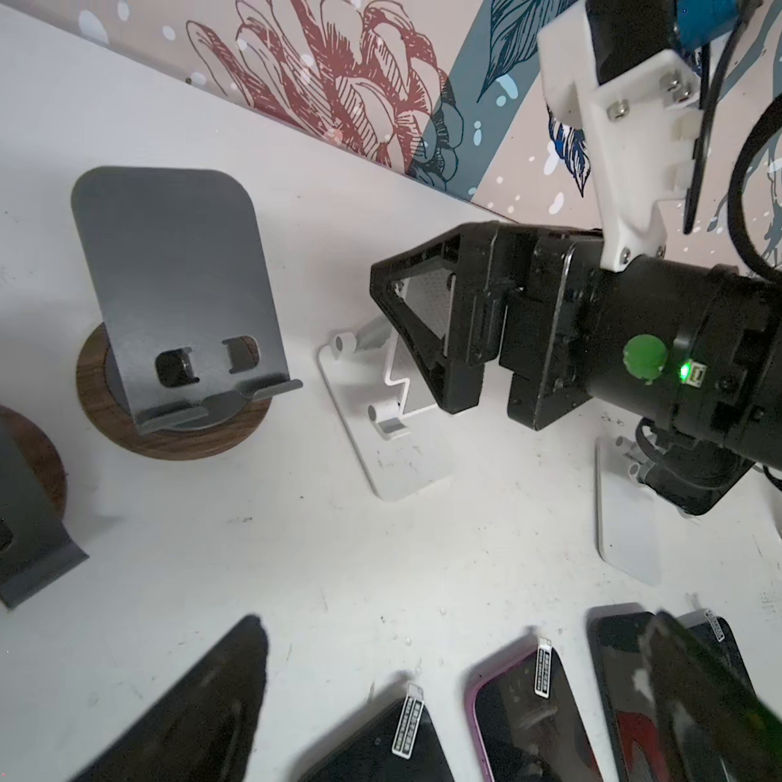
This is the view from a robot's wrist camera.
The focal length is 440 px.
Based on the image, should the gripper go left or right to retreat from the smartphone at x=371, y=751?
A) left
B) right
B
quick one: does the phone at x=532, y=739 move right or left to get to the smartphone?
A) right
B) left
B
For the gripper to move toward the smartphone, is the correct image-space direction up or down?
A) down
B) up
A
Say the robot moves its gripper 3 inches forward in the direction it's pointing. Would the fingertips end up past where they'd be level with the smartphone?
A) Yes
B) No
A
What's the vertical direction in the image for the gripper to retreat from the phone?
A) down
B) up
B
